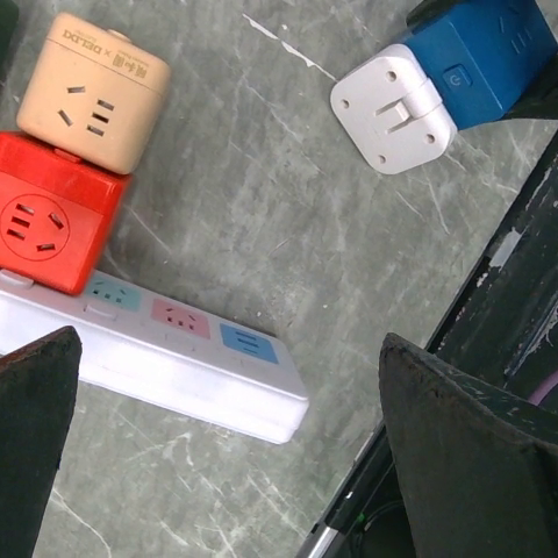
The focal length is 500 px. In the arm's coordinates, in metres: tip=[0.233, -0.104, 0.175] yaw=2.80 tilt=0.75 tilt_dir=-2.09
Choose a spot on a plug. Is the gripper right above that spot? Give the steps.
Plug: pixel (95, 95)
Going straight down, the gripper lands at: (196, 270)
Error right in the image ≈ -0.049 m
Error up in the image ≈ 0.090 m
Image right, in the arm's axes = (cos(yaw), sin(yaw)) = (cos(2.80), sin(2.80)) = (-0.942, 0.335)
Image up, in the arm's axes = (-sin(yaw), cos(yaw)) = (-0.335, -0.942)
Move = error right × image right + error up × image up = -0.049 × (-0.942, 0.335) + 0.090 × (-0.335, -0.942) = (0.016, -0.101) m
New position = tip + move = (0.233, -0.104) + (0.016, -0.101) = (0.249, -0.205) m
Length of the move = √(0.016² + (-0.101)²) = 0.102 m
Lined up (within 0.02 m)? 0.102 ≥ 0.02, so no
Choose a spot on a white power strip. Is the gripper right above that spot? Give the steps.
White power strip: pixel (170, 355)
Going straight down, the gripper lands at: (196, 270)
Error right in the image ≈ -0.017 m
Error up in the image ≈ -0.030 m
Image right, in the arm's axes = (cos(yaw), sin(yaw)) = (cos(2.80), sin(2.80)) = (-0.942, 0.335)
Image up, in the arm's axes = (-sin(yaw), cos(yaw)) = (-0.335, -0.942)
Move = error right × image right + error up × image up = -0.017 × (-0.942, 0.335) + (-0.030) × (-0.335, -0.942) = (0.026, 0.023) m
New position = tip + move = (0.233, -0.104) + (0.026, 0.023) = (0.259, -0.081) m
Length of the move = √(0.026² + 0.023²) = 0.035 m
Lined up (within 0.02 m)? 0.035 ≥ 0.02, so no
